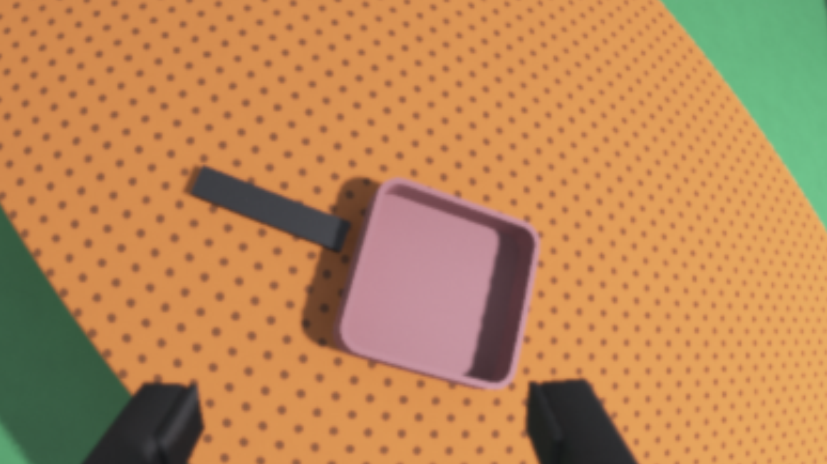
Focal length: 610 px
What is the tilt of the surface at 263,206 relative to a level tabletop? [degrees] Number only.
1
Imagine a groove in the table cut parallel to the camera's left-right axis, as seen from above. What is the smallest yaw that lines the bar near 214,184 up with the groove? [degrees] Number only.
17
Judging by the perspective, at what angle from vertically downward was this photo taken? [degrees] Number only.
23
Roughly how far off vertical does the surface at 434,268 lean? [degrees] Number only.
90
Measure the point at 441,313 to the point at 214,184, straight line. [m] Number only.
0.193
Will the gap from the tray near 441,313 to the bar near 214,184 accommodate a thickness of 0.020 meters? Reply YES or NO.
NO
